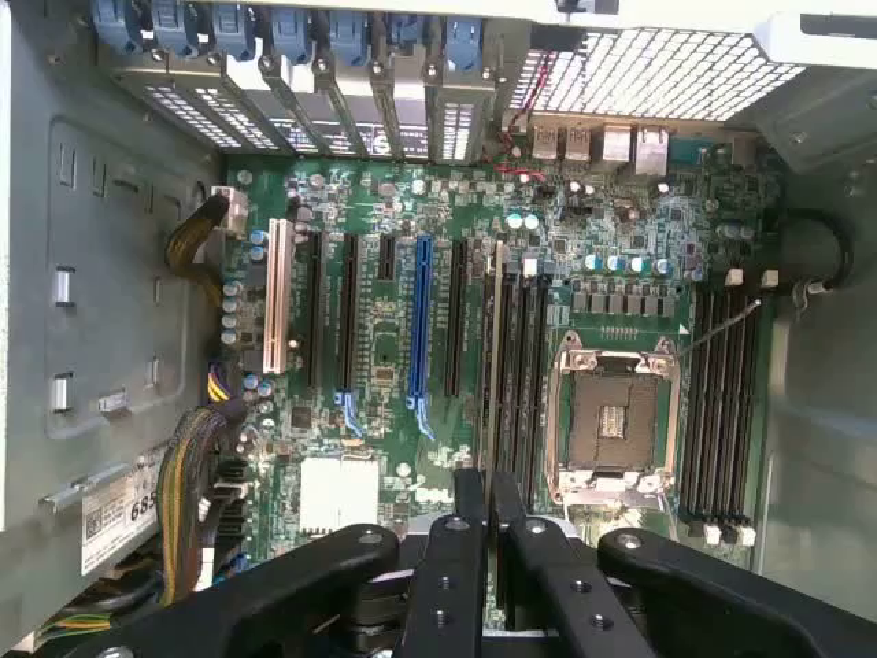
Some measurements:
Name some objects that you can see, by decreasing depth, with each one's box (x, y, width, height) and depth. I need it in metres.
black RAM slot: [689, 292, 28, 225]; 0.316 m
black RAM slot: [680, 289, 31, 226]; 0.315 m
black RAM slot: [519, 276, 32, 234]; 0.313 m
black RAM slot: [702, 292, 31, 225]; 0.313 m
green motherboard: [222, 144, 559, 418]; 0.312 m
black RAM slot: [730, 308, 32, 213]; 0.310 m
black RAM slot: [715, 293, 30, 225]; 0.310 m
black RAM slot: [495, 273, 26, 197]; 0.309 m
black RAM slot: [473, 277, 22, 193]; 0.307 m
black RAM slot: [444, 240, 23, 156]; 0.305 m
black cable bundle: [780, 208, 74, 87]; 0.302 m
blue PCI slot: [407, 236, 27, 204]; 0.301 m
black RAM slot: [338, 234, 21, 158]; 0.301 m
black RAM slot: [377, 234, 19, 47]; 0.299 m
black RAM slot: [304, 232, 19, 156]; 0.298 m
white PCI slot: [263, 218, 32, 156]; 0.292 m
black cable bundle: [158, 398, 89, 207]; 0.230 m

